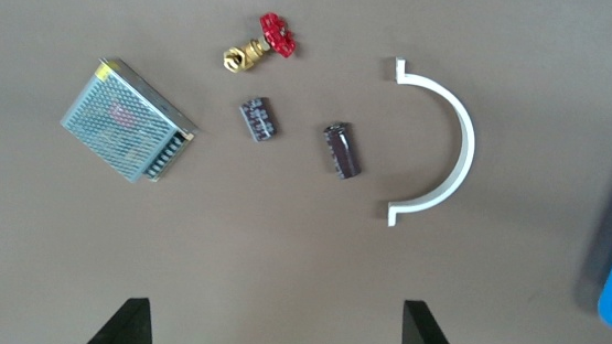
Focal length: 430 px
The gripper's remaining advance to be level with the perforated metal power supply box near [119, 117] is 13.8 inches.
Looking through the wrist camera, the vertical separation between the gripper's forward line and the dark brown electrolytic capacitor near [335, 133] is 2.5 inches up.
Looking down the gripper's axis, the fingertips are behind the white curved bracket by 13.5 inches.
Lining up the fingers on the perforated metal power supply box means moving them 8.2 inches left and 3.3 inches up.
